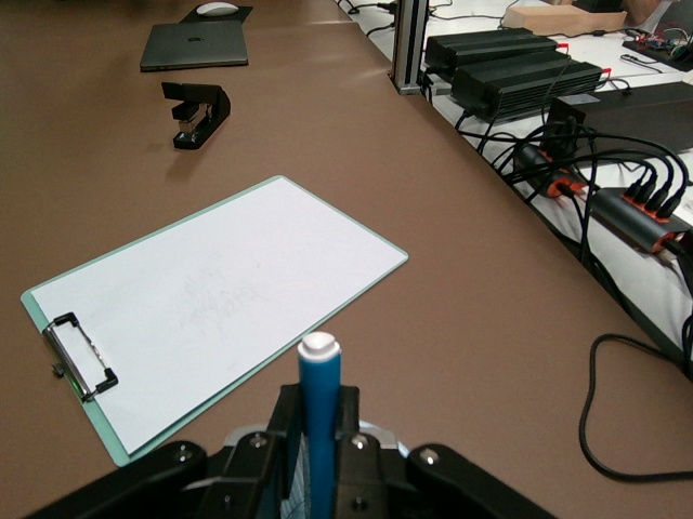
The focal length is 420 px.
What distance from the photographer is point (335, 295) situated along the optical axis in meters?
0.40

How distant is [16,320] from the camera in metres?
0.37

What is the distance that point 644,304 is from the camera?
0.41m

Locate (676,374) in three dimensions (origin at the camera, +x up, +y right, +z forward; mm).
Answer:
(-93, 269, 342)

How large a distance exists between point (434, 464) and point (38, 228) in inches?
20.46

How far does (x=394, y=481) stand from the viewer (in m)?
0.11

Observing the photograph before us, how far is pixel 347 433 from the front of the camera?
0.12 metres

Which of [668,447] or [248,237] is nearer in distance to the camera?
[668,447]

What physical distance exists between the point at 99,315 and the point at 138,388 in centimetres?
9.4

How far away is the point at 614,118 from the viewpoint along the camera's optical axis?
564 millimetres

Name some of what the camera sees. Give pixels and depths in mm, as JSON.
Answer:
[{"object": "marker", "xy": [321, 434], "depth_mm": 154}]

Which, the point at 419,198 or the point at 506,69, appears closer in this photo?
the point at 419,198

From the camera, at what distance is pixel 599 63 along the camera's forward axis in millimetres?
945

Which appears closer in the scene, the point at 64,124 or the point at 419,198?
the point at 419,198

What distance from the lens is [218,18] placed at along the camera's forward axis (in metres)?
1.14

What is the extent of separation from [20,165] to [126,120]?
16.9 cm

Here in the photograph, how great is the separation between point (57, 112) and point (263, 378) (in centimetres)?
63.5

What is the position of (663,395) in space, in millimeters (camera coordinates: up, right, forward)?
(-106, 248, 328)
